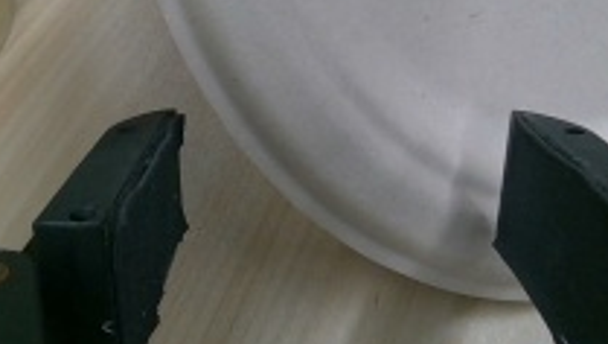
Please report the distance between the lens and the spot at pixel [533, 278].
8.7 cm
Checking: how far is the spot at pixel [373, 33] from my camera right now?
9.6 cm
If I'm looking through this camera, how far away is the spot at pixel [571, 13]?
11.0 cm
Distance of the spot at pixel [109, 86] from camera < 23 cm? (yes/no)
Yes
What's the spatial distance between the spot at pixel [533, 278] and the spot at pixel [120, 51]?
10.7 cm
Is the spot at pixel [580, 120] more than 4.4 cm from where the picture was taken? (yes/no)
Yes
